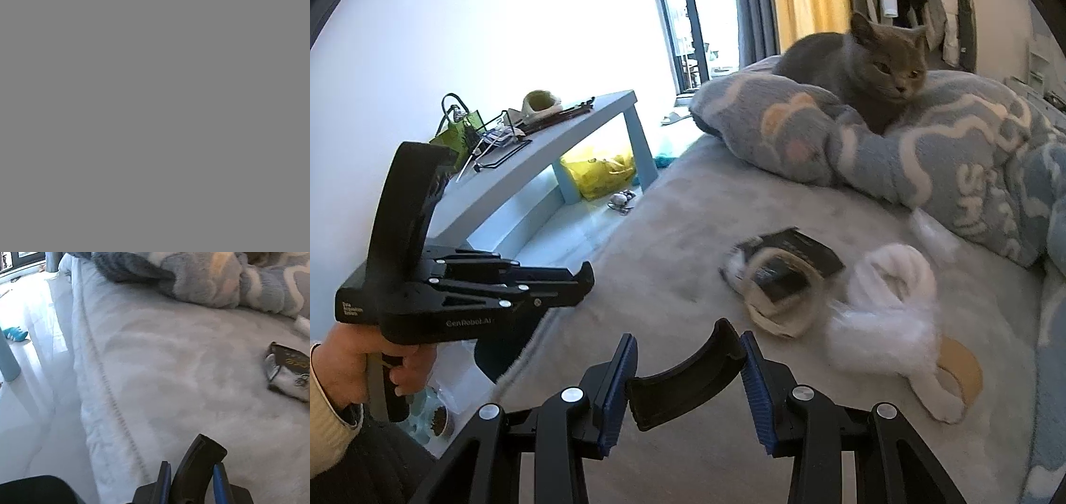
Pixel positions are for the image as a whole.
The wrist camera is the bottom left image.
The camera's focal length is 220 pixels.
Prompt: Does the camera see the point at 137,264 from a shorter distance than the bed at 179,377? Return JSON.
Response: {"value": false}

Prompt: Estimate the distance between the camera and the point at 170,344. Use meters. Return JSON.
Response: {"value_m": 0.212}

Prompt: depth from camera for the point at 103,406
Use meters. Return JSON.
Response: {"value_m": 0.187}

